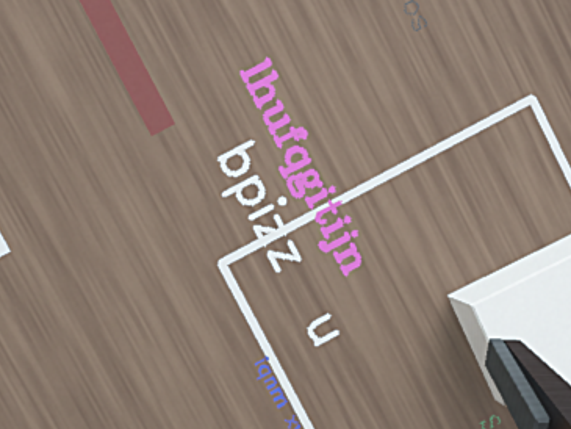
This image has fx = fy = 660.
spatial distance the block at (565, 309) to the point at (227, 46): 18 cm.
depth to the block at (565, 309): 28 cm.
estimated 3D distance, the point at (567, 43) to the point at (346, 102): 10 cm.
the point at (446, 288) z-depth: 30 cm.
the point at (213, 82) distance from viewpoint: 29 cm.
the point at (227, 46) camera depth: 29 cm.
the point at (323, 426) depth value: 29 cm.
